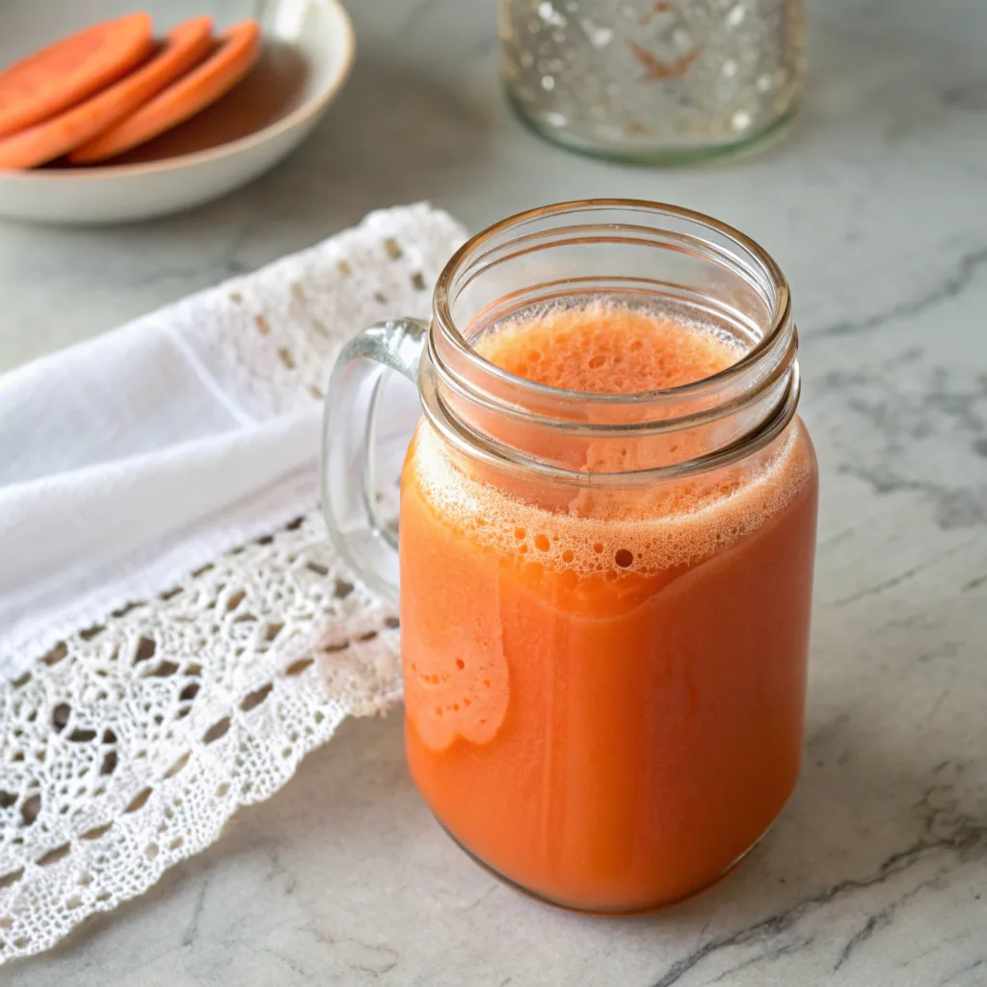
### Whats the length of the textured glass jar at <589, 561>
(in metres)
End to end, the textured glass jar at <589, 561> spans about 0.133 metres.

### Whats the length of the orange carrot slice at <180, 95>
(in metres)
End to end, the orange carrot slice at <180, 95> spans about 0.065 metres.

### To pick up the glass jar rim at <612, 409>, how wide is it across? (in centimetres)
The width of the glass jar rim at <612, 409> is 6.7 centimetres.

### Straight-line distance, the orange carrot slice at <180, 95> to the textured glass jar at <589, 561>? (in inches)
Going straight from the orange carrot slice at <180, 95> to the textured glass jar at <589, 561> covers 11.0 inches.

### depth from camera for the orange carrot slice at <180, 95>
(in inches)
The orange carrot slice at <180, 95> sits 23.0 inches from the camera.

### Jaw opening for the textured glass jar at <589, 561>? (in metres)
The textured glass jar at <589, 561> is roughly 0.084 metres across.

